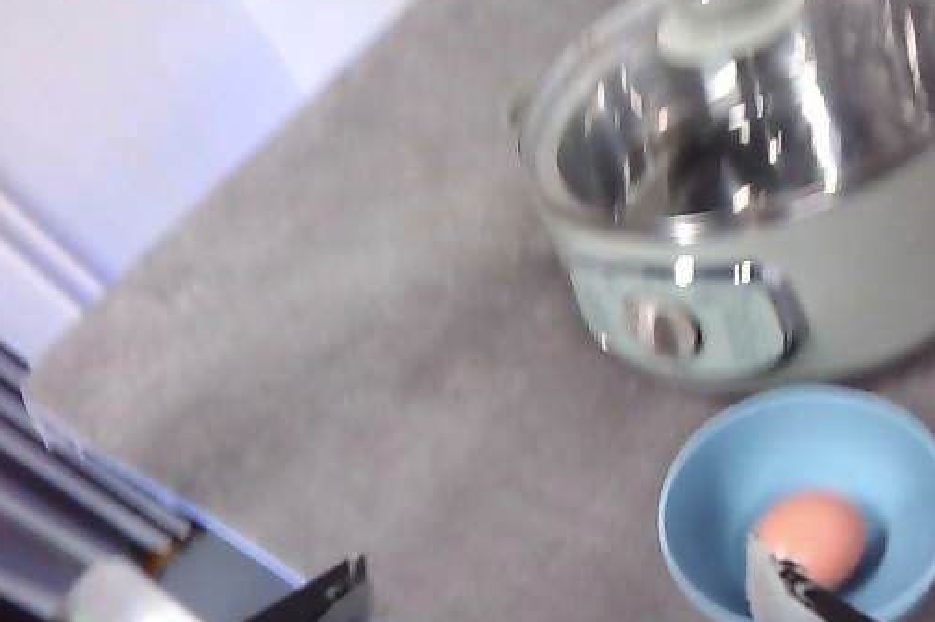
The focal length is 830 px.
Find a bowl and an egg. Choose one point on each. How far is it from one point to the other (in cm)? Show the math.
Bowl: at (787, 441), depth ≈ 39.8 cm
Egg: at (813, 528), depth ≈ 35.8 cm
Offset across the image ≈ 3.6 cm
Depth offset = 39.8 - 35.8 = 4.0 cm
Distance = sqrt(offset across the image^2 + depth offset^2) = sqrt(3.6^2 + 4.0^2) = 5.4 cm
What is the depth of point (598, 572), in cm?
43.3
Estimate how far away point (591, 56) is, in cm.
48.1
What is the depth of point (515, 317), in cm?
57.7
